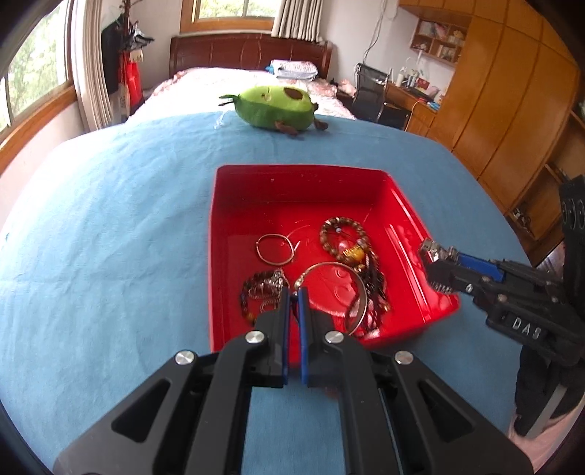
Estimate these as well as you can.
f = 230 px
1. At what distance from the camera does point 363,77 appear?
1704 mm
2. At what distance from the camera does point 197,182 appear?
322 mm
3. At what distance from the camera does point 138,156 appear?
351 mm
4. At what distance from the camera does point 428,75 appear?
1927 mm
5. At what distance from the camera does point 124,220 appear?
257 mm
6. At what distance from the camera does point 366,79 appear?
1699 mm
